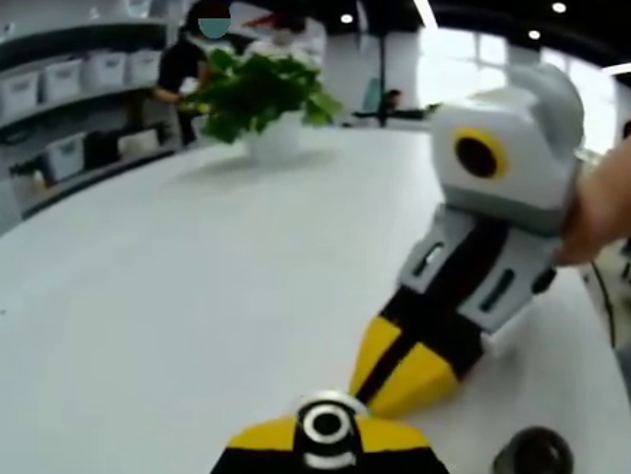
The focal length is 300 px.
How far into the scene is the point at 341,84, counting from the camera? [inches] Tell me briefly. Depth: 171.4 inches.
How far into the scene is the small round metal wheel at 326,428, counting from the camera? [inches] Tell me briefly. Depth: 4.3 inches.
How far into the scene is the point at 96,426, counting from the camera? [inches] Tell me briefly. Depth: 4.5 inches.
